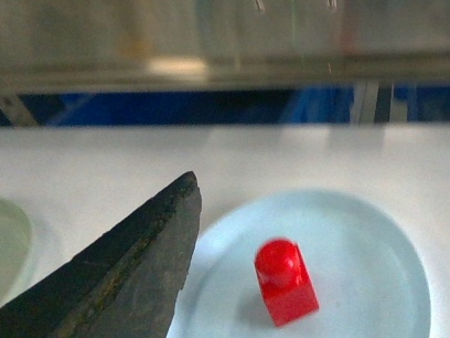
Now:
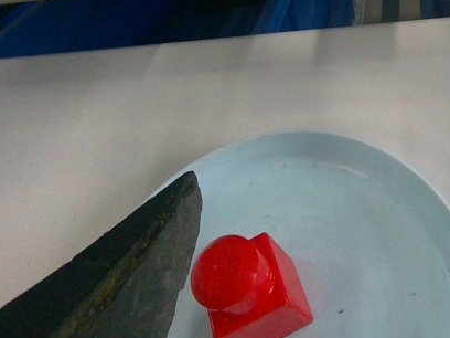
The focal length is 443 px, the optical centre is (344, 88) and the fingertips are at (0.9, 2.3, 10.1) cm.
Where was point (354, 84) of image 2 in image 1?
[354, 163]
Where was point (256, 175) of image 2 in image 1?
[284, 217]
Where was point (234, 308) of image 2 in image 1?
[278, 281]
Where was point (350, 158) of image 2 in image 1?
[348, 209]
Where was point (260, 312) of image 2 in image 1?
[293, 286]
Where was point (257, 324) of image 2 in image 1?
[290, 295]
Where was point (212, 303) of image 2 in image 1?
[265, 273]
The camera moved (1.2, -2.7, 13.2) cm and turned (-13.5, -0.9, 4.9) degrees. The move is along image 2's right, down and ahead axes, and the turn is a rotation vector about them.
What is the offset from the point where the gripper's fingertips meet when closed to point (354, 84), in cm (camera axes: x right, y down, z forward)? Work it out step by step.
In image 1: (354, 163)
Lens distortion: small
Corrected for the turn = (354, 163) rotated by (13.5, 0.9, -4.9) degrees = (363, 57)
Shift in y = 57 - 84 = -27 px
Pixels from centre = 57 - 88 = -31 px
Depth = (focal length * move down - pixels from centre * move ahead) / shift = (443 * (-2.7) - (-31) * 13.2) / (-27) = (-1196.1 - (-409.2)) / (-27) = -786.9 / (-27) = 29.1 cm
Right of the camera = (x - centre x) * depth / focal length = (354 - 344) * 29.1 / 443 = 0.7 cm
Down from the camera = (y - centre y) * depth / focal length = (84 - 88) * 29.1 / 443 = -0.3 cm
Offset = (right, down, depth) - fingertips = (0.7, -0.3, 29.1) - (0.9, 2.3, 10.1) = (-0.2, -2.6, 19.0) cm
Would closing now pinch that exact spot? no
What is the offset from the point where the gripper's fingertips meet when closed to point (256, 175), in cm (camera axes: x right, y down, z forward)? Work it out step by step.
In image 1: (284, 217)
Lens distortion: small
Corrected for the turn = (284, 217) rotated by (13.5, 0.9, -4.9) degrees = (300, 113)
Shift in y = 113 - 175 = -62 px
Pixels from centre = 113 - 88 = 25 px
Depth = (focal length * move down - pixels from centre * move ahead) / shift = (443 * (-2.7) - 25 * 13.2) / (-62) = (-1196.1 - 330) / (-62) = -1526.1 / (-62) = 24.6 cm
Right of the camera = (x - centre x) * depth / focal length = (256 - 344) * 24.6 / 443 = -4.9 cm
Down from the camera = (y - centre y) * depth / focal length = (175 - 88) * 24.6 / 443 = 4.8 cm
Offset = (right, down, depth) - fingertips = (-4.9, 4.8, 24.6) - (0.9, 2.3, 10.1) = (-5.8, 2.5, 14.5) cm
Would closing now pinch that exact spot? no
